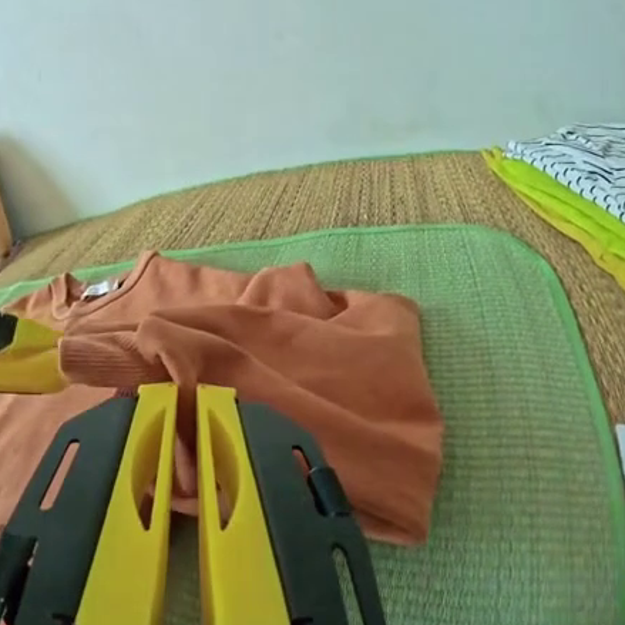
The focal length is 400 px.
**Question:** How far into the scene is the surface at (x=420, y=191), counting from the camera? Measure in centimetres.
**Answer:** 59.8 centimetres

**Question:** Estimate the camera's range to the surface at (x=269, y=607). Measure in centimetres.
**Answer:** 5.5 centimetres

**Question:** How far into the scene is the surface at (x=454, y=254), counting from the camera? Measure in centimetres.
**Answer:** 43.7 centimetres

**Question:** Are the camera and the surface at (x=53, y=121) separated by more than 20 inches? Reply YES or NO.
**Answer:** YES

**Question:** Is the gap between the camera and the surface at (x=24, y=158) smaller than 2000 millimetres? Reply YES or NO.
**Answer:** YES

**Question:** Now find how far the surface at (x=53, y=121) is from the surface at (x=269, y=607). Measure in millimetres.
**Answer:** 1012 millimetres

